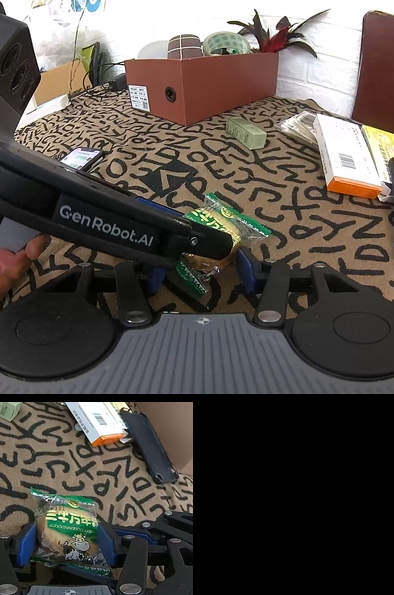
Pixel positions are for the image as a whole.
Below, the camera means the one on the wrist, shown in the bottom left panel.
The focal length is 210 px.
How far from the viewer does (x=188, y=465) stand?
13.85 inches

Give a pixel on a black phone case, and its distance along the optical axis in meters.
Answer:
(147,444), 0.330 meters

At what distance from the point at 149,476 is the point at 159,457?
0.058m

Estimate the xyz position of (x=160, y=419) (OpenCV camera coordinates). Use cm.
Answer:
(13.7, -16.1, 40.5)

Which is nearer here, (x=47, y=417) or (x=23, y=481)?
(x=23, y=481)

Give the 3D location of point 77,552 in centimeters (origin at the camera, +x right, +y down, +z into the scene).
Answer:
(-1.2, 3.7, 14.2)

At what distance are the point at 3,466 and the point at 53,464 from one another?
0.056 meters

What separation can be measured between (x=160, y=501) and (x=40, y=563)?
19.1 centimetres

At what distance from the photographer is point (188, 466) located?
356 mm

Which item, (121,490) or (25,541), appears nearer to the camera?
(25,541)

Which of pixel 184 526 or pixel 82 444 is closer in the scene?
pixel 184 526

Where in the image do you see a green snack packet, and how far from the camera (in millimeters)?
[70, 531], 147 millimeters

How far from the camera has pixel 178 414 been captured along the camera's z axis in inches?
14.26

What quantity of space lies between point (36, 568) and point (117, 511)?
0.117 metres

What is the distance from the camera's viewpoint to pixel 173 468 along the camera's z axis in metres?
0.352

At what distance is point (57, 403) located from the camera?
28.1 centimetres

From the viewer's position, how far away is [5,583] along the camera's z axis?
6.3 centimetres

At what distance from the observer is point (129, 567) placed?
0.079 meters

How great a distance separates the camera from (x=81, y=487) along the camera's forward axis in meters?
0.224
